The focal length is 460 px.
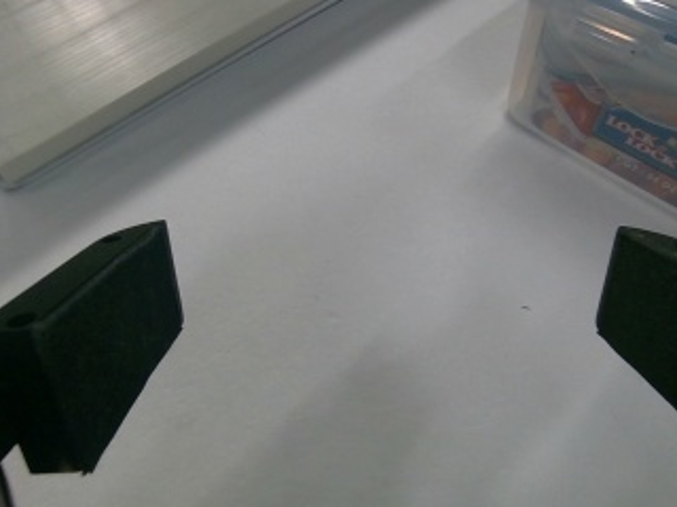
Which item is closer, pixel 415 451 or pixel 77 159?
pixel 415 451

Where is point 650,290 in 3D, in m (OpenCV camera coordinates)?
(0.057, 0.007, 0.081)

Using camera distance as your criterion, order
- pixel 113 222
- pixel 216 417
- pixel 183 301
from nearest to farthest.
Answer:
pixel 216 417 → pixel 183 301 → pixel 113 222

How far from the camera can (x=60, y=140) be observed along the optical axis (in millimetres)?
207

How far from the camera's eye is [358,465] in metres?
0.13

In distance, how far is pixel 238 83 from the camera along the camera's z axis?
23.2 centimetres

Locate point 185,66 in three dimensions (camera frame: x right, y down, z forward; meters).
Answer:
(-0.074, -0.090, 0.224)

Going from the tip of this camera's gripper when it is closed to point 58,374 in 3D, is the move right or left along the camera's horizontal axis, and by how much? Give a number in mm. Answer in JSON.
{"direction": "left", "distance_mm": 52}

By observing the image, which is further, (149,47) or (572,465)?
(149,47)

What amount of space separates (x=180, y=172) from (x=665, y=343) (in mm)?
185

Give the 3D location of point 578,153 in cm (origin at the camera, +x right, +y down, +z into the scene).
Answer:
(9.6, -4.0, 17.9)

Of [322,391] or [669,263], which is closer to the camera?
[669,263]

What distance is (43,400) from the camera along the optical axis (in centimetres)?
6.2

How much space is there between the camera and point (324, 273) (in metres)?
0.17

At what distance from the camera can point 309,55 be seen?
237 millimetres

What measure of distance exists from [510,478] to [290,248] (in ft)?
0.34

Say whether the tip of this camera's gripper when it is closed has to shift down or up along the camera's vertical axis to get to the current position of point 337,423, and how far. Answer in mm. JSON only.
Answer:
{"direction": "down", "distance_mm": 49}

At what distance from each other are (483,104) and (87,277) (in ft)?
0.60

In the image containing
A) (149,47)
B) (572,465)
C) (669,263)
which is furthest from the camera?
(149,47)

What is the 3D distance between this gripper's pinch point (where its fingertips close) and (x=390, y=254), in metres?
0.06

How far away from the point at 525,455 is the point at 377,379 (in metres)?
0.05

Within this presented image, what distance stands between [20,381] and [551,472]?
12.6 centimetres

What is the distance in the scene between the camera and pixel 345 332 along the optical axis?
6.08 inches

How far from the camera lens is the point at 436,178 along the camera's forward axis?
0.18 m

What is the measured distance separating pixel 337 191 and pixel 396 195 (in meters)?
0.02

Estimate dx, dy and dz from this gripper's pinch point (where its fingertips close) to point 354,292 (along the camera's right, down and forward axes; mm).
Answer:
(-9, 12, 51)

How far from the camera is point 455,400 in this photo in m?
0.14
